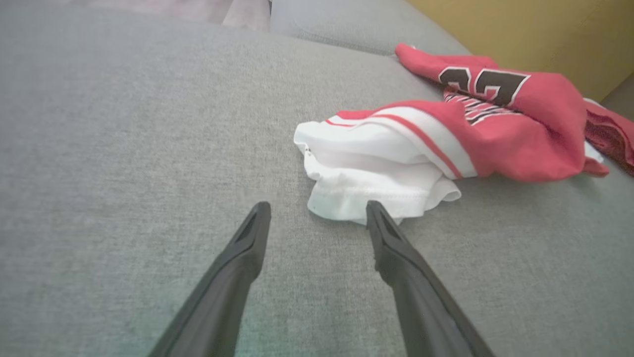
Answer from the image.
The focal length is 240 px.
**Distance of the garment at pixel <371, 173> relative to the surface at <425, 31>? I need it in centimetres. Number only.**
67.6

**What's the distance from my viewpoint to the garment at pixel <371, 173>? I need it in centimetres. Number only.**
14.3

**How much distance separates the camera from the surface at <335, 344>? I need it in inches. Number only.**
4.2

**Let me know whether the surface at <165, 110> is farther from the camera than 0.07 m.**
yes

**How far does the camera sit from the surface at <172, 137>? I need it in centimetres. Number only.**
14.8

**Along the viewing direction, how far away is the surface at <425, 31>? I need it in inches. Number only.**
24.5

